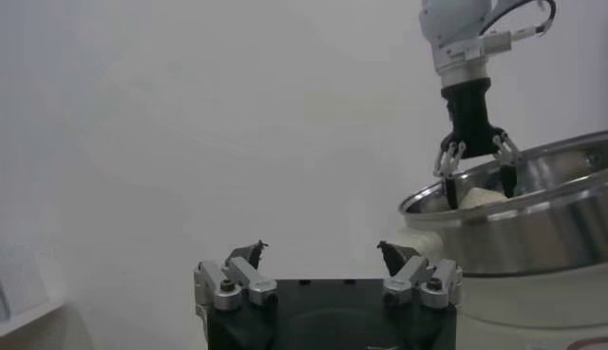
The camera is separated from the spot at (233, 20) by 63 centimeters.
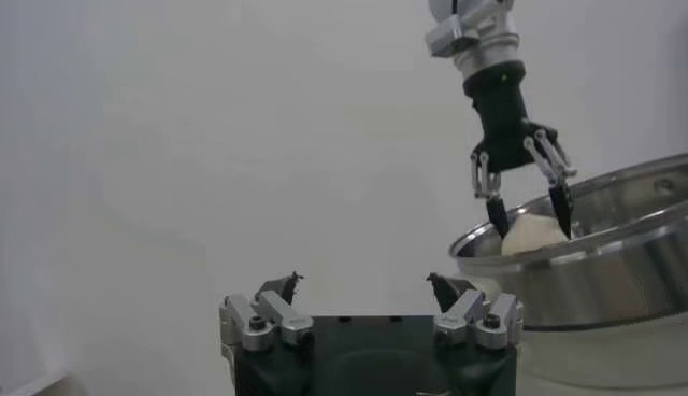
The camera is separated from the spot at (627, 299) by 27 centimeters.
